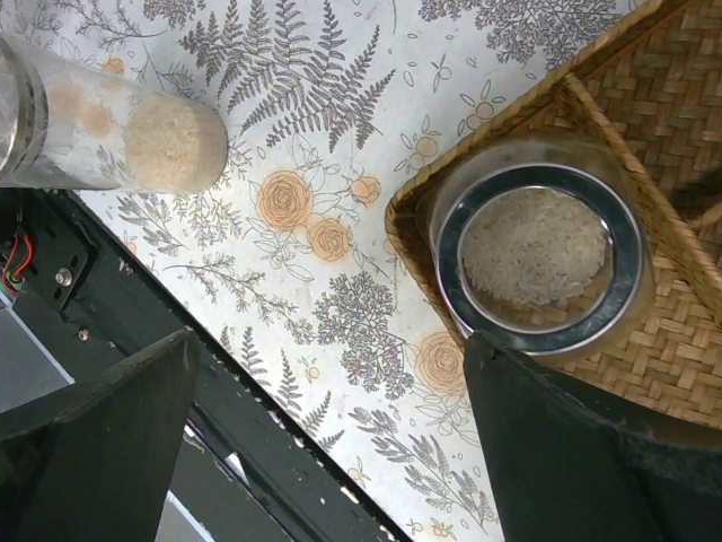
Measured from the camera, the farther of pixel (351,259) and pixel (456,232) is pixel (351,259).
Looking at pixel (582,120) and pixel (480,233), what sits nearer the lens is pixel (480,233).
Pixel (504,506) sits 11 cm from the camera.
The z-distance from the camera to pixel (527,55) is 26 cm.
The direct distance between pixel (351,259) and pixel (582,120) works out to 15 cm.
